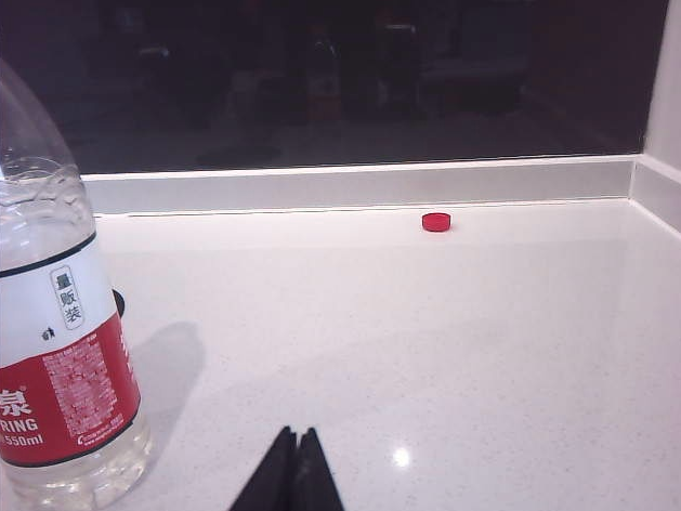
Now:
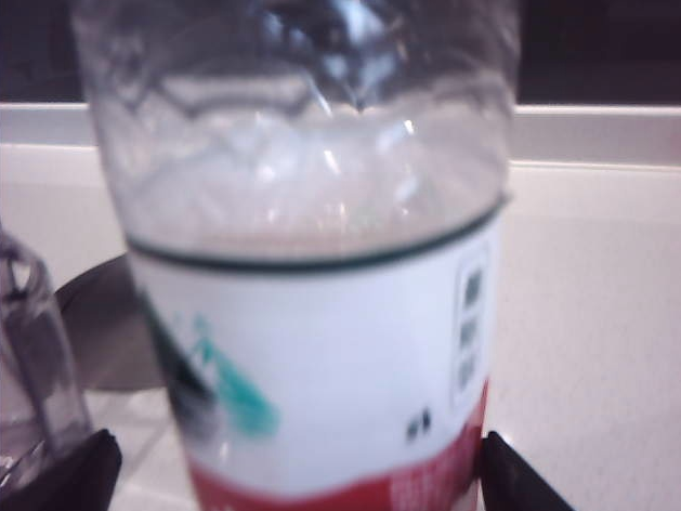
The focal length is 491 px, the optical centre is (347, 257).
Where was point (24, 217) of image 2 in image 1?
out of view
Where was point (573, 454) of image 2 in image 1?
[254, 385]
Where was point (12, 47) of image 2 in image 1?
out of view
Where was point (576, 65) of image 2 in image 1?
[339, 131]
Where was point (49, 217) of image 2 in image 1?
out of view
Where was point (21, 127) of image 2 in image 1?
out of view
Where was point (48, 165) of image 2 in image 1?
out of view
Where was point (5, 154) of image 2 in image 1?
out of view
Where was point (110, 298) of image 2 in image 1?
out of view
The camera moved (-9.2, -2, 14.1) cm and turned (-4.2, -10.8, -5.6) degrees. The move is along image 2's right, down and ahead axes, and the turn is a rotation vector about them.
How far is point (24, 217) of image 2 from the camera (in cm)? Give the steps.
In image 1: out of view, so can't triangulate
Depth ≈ 44.6 cm
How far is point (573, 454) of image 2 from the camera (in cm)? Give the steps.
In image 1: (254, 385)
Lens distortion: small
Corrected for the turn = (254, 385) rotated by (4.2, 10.8, 5.6) degrees = (338, 340)
Parallax in x = 338 - 573 = -235 px
Pixels from centre = 338 - 347 = -9 px
Depth = (focal length · move right - pixels from centre · move ahead) / parallax = (491 · (-9.2) - (-9) · 14.1) / (-235) = (-4517.2 - (-126.9)) / (-235) = -4390.3 / (-235) = 18.7 cm
